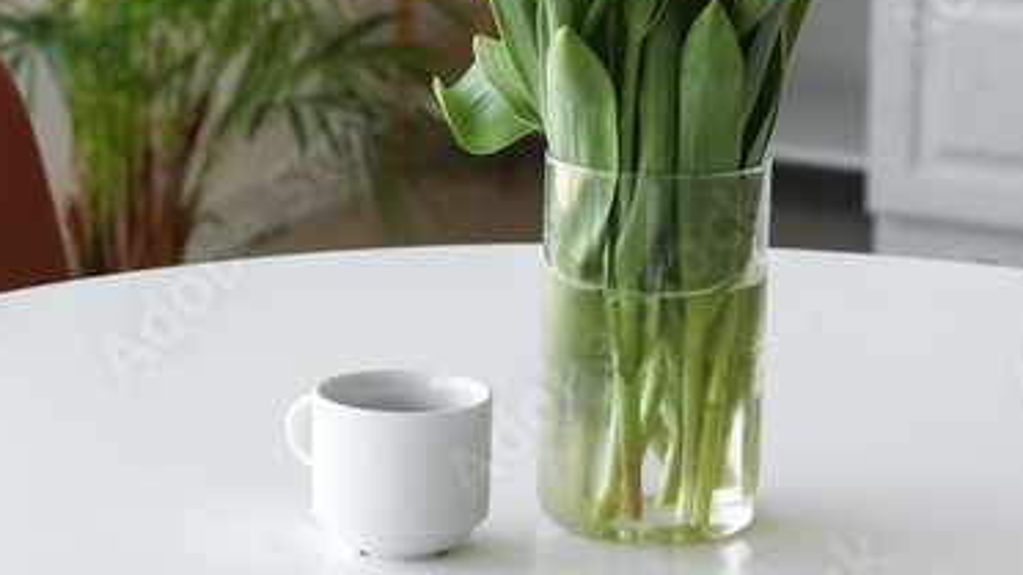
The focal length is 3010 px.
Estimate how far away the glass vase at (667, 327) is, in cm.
131.2
